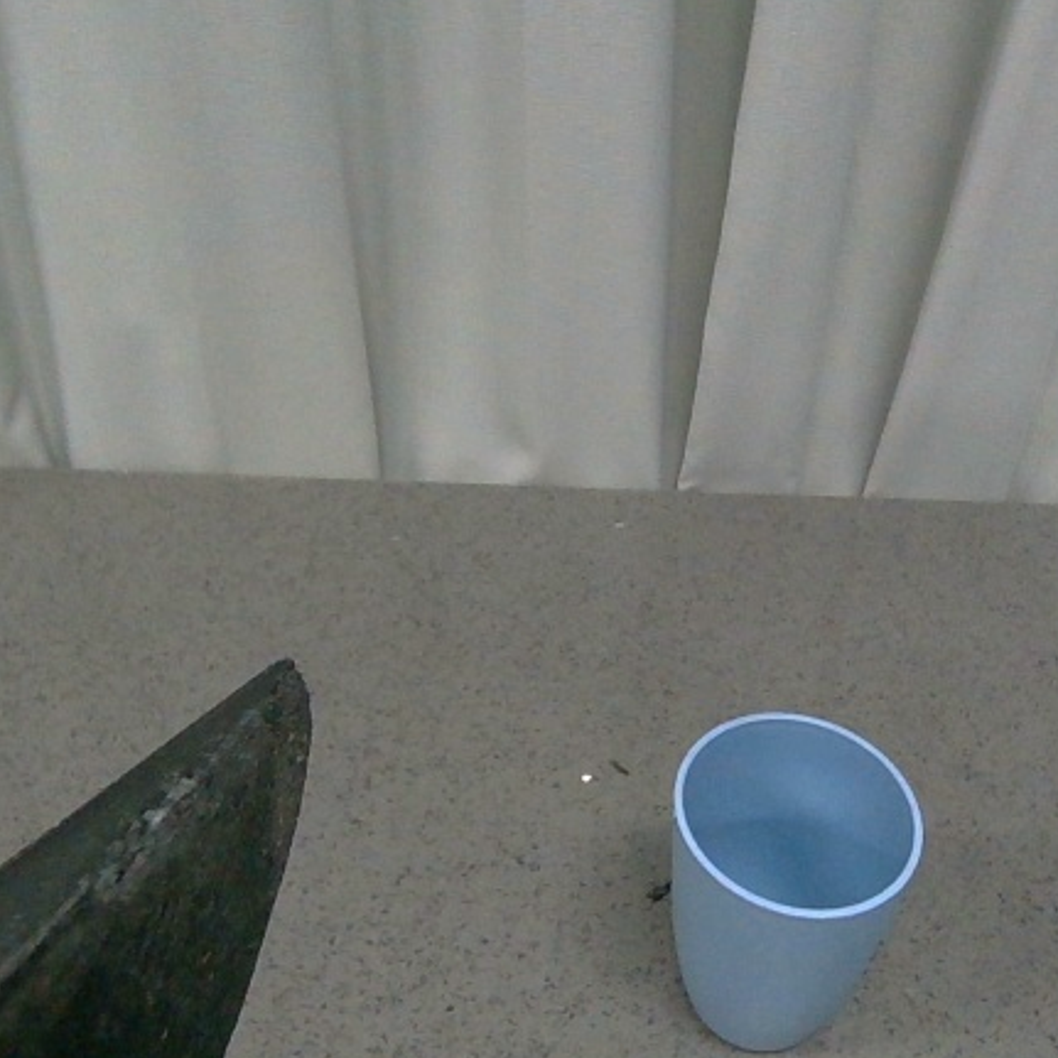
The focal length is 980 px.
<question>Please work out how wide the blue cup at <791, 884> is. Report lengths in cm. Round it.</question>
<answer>Something like 7 cm.</answer>
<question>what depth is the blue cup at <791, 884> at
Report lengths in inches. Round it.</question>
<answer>Its depth is about 15 in.</answer>
